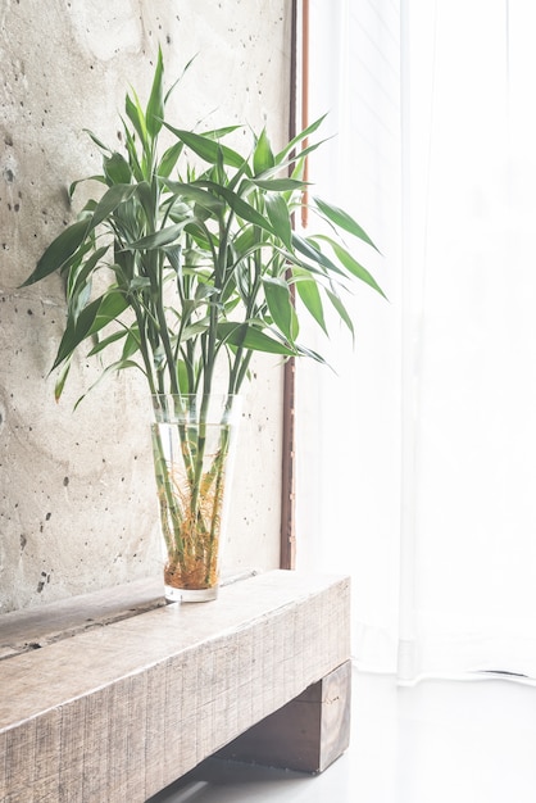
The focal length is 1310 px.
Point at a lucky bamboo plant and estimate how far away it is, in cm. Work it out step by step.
Location: (194, 273)
Endpoints: (159, 50), (171, 550)
Span in the image = √((171 − 159)² + (550 − 50)²) = 500 px
Physical span ≈ 60.5 cm
Depth = focal length × physical span ÷ span in the image = 1310 × 60.5 ÷ 500 = 158.5 cm
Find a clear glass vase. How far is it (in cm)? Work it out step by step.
Location: (192, 489)
Endpoints: (190, 599), (195, 397)
Span in the image = √((195 − 190)² + (599 − 397)²) = 202 px
Physical span ≈ 24.0 cm
Depth = focal length × physical span ÷ span in the image = 1310 × 24.0 ÷ 202 = 155.6 cm
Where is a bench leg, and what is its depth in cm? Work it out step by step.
Location: (301, 729)
Endpoints: (218, 757), (350, 694)
Span in the image = √((350 − 218)² + (757 − 694)²) = 146 px
Physical span ≈ 19.1 cm
Depth = focal length × physical span ÷ span in the image = 1310 × 19.1 ÷ 146 = 171.4 cm
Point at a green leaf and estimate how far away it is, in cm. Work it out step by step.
Location: (155, 99)
Endpoints: (153, 137), (160, 48)
Span in the image = √((160 − 153)² + (137 − 48)²) = 89 px
Physical span ≈ 10.8 cm
Depth = focal length × physical span ÷ span in the image = 1310 × 10.8 ÷ 89 = 159.0 cm
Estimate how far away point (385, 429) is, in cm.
222.8
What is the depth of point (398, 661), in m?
2.127
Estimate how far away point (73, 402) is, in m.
1.671
